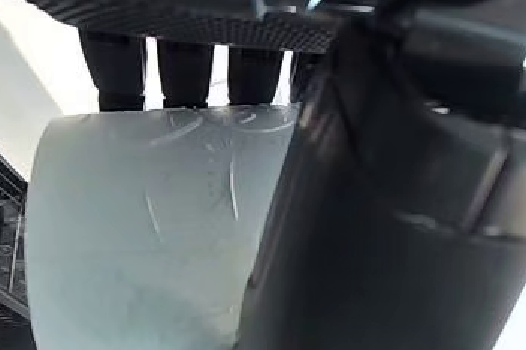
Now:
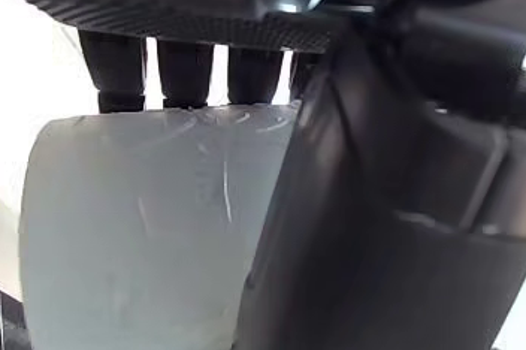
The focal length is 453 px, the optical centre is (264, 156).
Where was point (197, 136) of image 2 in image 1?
moved
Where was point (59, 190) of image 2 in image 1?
moved
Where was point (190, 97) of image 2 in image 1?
on the gripper
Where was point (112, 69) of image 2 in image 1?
on the gripper
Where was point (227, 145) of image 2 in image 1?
moved
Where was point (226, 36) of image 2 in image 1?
on the gripper
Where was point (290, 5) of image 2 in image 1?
on the gripper
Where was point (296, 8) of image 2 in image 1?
on the gripper
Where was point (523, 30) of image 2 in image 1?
on the gripper
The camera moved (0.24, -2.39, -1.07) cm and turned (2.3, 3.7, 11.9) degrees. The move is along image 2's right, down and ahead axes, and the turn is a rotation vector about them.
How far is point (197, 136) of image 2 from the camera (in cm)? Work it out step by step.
Same point in image 1: it moved, so can't triangulate
Depth by eye ≈ 10.4 cm
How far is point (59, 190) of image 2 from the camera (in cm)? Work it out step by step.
Same point in image 1: it moved, so can't triangulate
Depth by eye ≈ 9.8 cm
